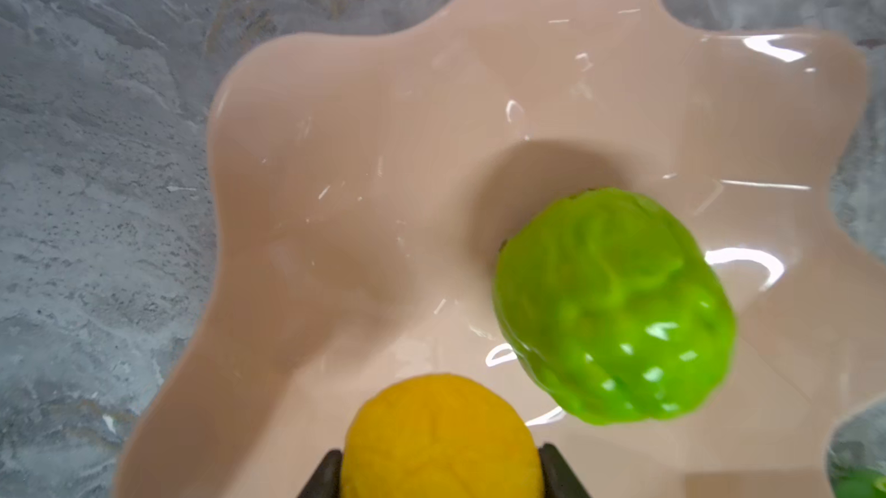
Swinging the camera to the right, is the bumpy green ball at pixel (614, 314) lost from view later or earlier than the middle of the current shot? -> later
Suppose the bumpy green ball gets flicked horizontally so it leaves the picture as soon as possible. Does it go right or left? -> right
